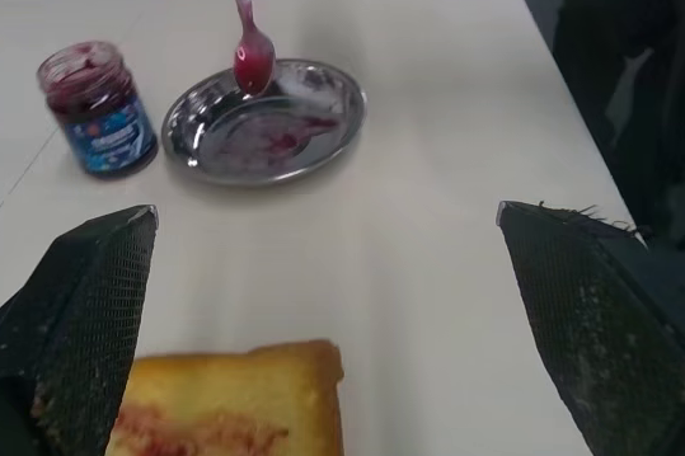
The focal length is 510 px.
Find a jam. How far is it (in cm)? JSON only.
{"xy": [87, 81], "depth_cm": 29.7}
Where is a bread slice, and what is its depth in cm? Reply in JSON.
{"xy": [256, 414], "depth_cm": 19.2}
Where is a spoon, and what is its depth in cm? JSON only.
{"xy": [253, 66], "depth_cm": 33.0}
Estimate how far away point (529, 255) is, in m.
0.092
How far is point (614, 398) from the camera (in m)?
0.067
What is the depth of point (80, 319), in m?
0.065
